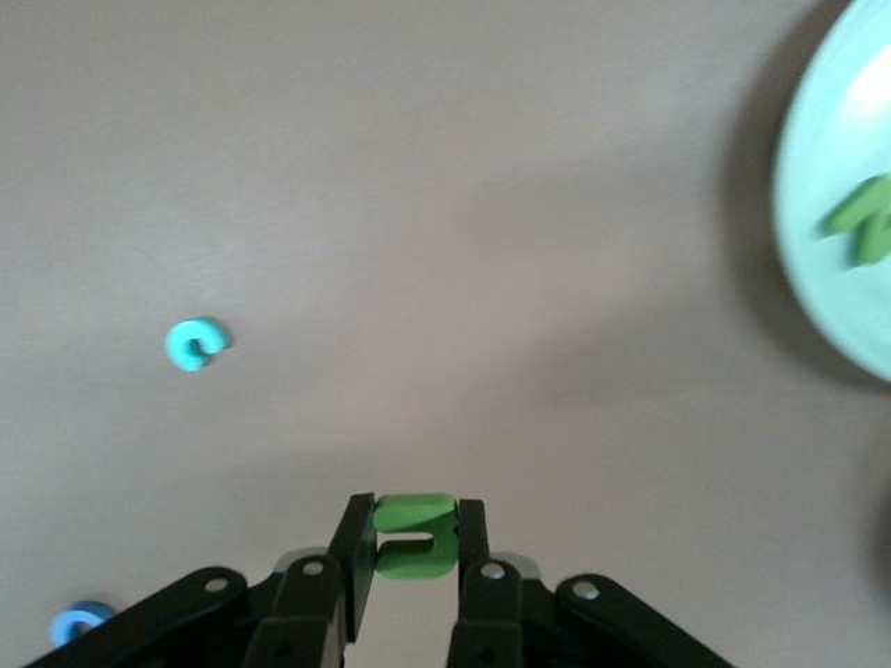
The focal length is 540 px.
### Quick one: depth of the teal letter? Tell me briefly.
About 10 inches from the camera.

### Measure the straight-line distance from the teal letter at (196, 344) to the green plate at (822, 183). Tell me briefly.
Approximately 11 inches.

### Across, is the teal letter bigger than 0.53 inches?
yes

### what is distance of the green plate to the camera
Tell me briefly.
It's roughly 9 inches from the lens.

